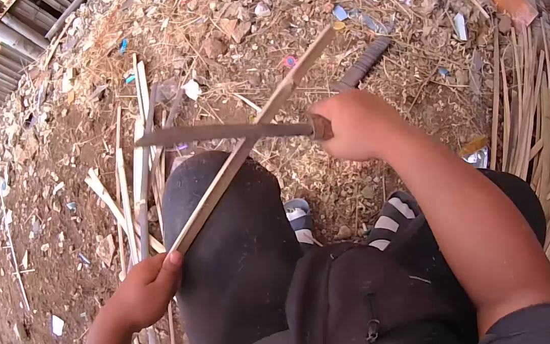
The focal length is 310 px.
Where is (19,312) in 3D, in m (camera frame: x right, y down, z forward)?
(-1.126, 0.567, 0.914)

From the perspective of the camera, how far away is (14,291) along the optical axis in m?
0.945

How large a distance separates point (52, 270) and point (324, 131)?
1129 millimetres

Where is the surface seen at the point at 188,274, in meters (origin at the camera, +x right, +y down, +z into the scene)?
(-0.116, 0.135, 0.389)

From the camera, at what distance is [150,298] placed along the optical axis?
1.055 ft

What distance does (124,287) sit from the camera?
32.5cm

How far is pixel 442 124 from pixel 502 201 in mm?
587

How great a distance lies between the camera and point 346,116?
0.363m

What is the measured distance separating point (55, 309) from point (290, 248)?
3.412 feet

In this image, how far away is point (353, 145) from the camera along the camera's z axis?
364mm

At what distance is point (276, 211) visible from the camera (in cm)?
45.1

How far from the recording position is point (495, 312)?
21.5cm

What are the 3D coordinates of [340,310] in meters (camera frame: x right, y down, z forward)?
(0.062, 0.126, 0.262)

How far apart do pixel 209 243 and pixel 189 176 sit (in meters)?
0.093

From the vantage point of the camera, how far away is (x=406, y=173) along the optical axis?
0.322m

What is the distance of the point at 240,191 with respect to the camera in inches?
15.65
